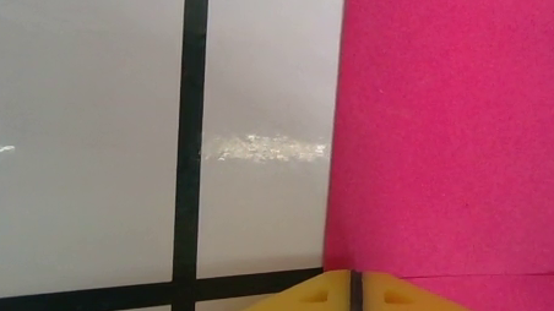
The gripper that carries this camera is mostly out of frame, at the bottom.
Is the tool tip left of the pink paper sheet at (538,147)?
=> yes
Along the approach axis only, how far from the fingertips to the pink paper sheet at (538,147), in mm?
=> 33 millimeters
